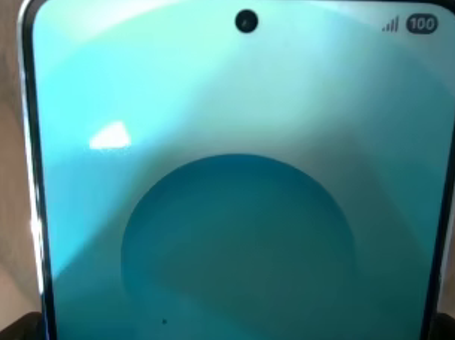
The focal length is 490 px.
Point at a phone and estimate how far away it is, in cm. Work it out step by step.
Location: (248, 105)
Edges: (33, 209), (452, 209)
Span in pixels = 452 - 33 = 419 px
True span ≈ 7.0 cm
Distance from the camera = focal length · true span / span in pixels = 490 · 7.0 / 419 = 8.2 cm
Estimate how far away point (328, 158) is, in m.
0.077
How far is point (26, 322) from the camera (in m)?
0.088
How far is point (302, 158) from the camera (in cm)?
7.7
